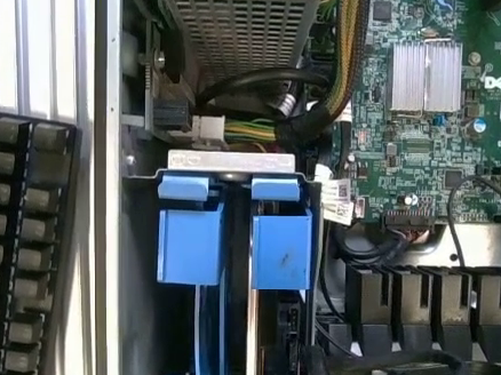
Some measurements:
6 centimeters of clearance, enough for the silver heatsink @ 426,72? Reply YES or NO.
YES.

